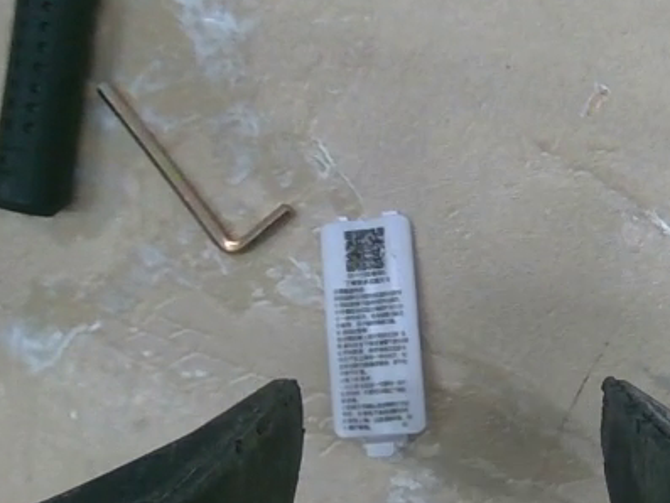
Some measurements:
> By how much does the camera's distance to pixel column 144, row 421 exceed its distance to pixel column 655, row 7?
About 1.6 inches
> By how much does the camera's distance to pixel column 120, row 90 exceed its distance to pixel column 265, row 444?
About 3.6 inches
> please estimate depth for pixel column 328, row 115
About 7.7 inches
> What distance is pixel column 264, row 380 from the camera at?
About 8.0 inches
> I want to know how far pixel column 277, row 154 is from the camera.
About 7.9 inches
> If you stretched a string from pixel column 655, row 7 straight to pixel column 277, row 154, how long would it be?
About 4.1 inches
